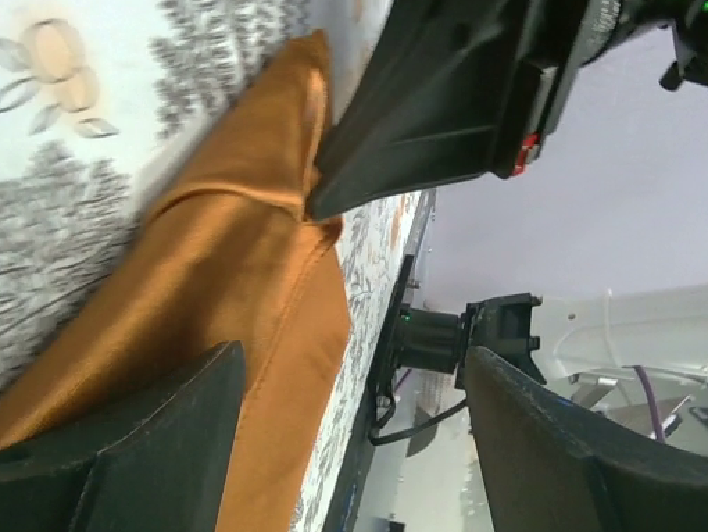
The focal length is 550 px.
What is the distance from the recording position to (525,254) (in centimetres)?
80.8

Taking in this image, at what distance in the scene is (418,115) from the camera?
0.204 m

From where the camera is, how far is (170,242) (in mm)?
119

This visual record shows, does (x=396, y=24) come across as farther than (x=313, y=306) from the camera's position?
No

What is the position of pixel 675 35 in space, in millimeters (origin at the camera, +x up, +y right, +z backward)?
(107, 150, -255)

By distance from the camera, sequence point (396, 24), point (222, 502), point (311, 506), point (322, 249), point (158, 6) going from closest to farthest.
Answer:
point (158, 6)
point (222, 502)
point (396, 24)
point (322, 249)
point (311, 506)

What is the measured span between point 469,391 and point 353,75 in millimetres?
191

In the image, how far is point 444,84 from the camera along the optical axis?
0.653ft

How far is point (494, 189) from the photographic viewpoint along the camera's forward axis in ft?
2.491

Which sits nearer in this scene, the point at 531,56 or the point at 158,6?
the point at 158,6

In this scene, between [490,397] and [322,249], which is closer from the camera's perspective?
[490,397]

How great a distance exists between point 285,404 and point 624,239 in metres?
0.679

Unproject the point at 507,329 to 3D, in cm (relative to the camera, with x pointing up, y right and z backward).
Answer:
(-5.9, 14.3, -50.2)

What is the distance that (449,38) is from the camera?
0.185 m

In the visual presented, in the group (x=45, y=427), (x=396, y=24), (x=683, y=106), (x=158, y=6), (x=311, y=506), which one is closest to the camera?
(x=45, y=427)

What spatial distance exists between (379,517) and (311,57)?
0.634 meters

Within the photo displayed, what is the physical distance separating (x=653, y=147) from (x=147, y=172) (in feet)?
2.261

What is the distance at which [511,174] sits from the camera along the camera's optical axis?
0.746 feet

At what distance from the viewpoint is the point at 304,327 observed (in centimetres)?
21.5

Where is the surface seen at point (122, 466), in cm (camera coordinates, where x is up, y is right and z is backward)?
(-2.8, -3.2, -7.4)

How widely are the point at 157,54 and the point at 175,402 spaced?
0.074 metres

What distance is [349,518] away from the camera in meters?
0.443

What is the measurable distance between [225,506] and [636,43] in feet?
2.095
